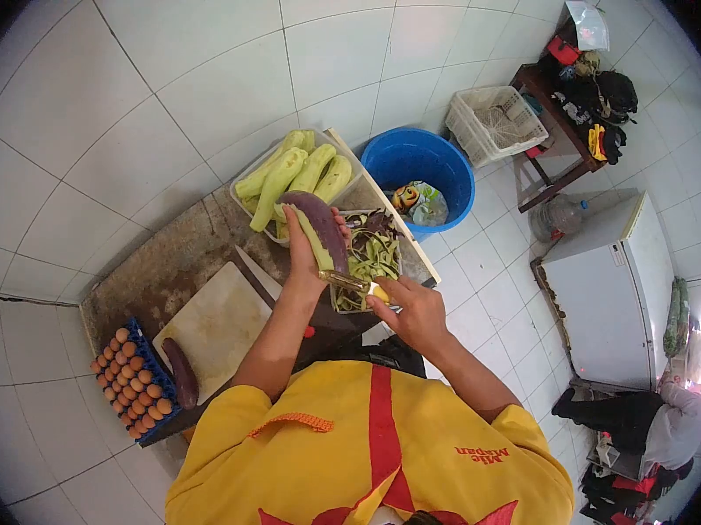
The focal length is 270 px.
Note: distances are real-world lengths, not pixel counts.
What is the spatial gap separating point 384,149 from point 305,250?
2.849ft

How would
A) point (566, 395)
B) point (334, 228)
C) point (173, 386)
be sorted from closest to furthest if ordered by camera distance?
point (334, 228), point (173, 386), point (566, 395)

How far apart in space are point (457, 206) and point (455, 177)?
13.1 centimetres

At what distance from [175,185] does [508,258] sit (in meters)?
1.703

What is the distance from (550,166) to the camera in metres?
1.310

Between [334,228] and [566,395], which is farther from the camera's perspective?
[566,395]

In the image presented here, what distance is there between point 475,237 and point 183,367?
1.572 metres

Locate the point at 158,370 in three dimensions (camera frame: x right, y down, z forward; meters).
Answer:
(-0.490, 0.274, 0.517)

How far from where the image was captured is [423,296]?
362 millimetres

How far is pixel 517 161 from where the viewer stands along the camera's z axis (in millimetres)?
1557

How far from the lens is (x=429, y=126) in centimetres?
116.7

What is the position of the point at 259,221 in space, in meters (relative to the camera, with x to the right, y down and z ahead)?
(-0.189, -0.087, 0.535)

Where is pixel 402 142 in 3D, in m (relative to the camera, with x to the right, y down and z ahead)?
(0.230, -0.531, 1.092)

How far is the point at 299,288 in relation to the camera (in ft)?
1.283

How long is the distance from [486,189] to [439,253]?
0.598 meters

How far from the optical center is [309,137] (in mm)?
628

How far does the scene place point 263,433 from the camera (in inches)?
9.53

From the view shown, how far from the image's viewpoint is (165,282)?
0.604 meters

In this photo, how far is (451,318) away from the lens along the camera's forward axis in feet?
4.649

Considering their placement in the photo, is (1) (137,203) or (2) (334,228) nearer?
(2) (334,228)

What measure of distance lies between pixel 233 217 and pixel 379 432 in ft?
2.031

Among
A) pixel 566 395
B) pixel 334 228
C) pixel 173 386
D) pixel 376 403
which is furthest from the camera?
pixel 566 395

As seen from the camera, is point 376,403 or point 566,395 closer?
point 376,403
